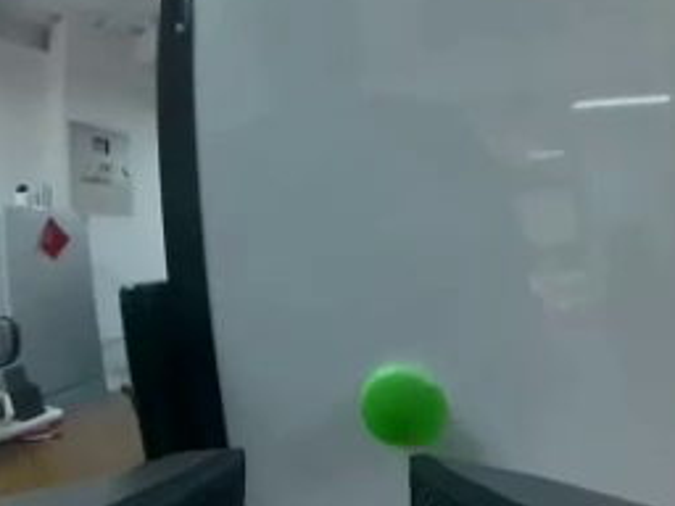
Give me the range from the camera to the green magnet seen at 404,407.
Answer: About 131 millimetres.
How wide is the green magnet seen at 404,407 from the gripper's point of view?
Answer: About 29 millimetres.
